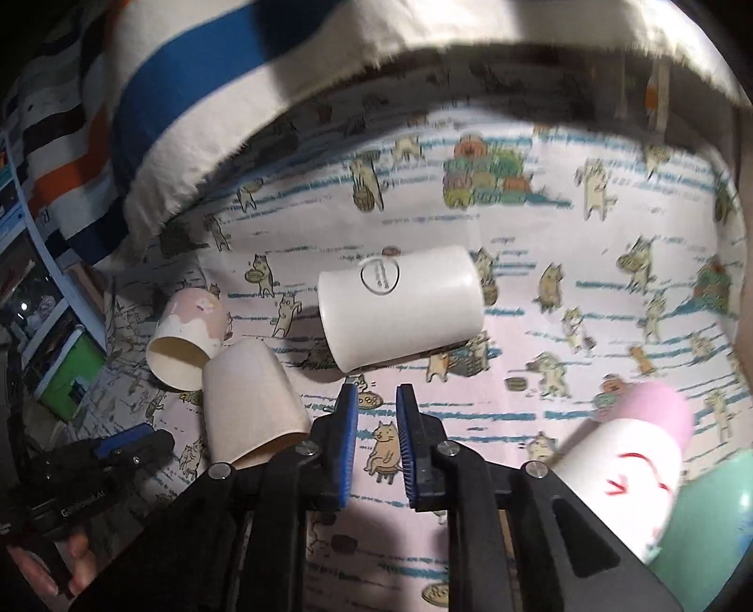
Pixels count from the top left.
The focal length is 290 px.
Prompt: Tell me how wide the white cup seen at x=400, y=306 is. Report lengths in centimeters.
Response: ~7.4 cm

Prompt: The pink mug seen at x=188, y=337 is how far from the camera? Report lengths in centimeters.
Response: ~22.8 cm

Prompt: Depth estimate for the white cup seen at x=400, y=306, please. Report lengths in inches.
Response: ~7.4 in

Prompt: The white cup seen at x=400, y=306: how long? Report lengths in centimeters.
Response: ~11.0 cm

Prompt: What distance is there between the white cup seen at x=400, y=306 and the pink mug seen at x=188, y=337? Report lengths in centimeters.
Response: ~19.7 cm

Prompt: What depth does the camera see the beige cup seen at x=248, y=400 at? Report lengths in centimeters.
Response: ~15.2 cm

